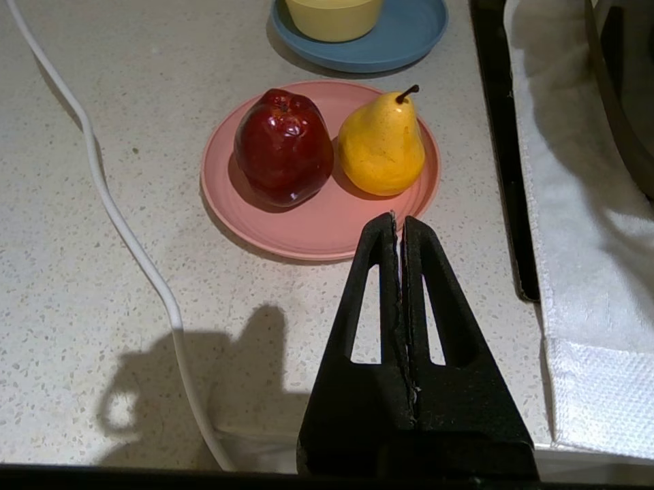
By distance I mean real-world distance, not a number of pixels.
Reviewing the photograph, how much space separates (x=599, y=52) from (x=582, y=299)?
0.744ft

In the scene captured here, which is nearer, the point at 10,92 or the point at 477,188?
the point at 477,188

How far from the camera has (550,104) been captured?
0.395 metres

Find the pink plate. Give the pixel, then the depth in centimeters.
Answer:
[321,234], 33.1 centimeters

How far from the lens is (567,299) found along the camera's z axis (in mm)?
299

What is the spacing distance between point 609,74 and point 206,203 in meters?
0.346

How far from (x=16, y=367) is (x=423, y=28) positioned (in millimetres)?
460

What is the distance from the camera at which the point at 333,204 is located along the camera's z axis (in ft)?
1.142

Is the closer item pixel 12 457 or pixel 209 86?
pixel 12 457

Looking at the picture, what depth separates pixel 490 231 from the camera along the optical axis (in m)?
0.335

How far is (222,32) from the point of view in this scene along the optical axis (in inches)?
18.59

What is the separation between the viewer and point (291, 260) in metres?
0.323

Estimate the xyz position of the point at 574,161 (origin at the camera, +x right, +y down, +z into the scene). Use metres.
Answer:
(0.210, -0.071, 0.364)

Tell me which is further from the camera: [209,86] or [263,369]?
[209,86]

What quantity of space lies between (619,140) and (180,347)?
1.203ft

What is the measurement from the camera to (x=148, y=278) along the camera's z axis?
0.317 metres

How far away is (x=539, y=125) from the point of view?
0.384m

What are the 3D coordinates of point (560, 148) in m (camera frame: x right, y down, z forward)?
(0.201, -0.084, 0.371)

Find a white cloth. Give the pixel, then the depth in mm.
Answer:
(627, 327), 287 mm
